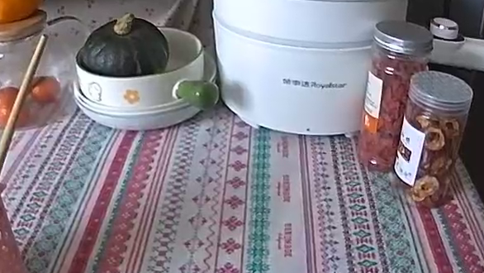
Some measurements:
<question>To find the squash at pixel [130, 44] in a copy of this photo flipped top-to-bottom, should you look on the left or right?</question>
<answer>Left</answer>
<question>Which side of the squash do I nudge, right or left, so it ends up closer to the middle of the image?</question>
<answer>Left</answer>
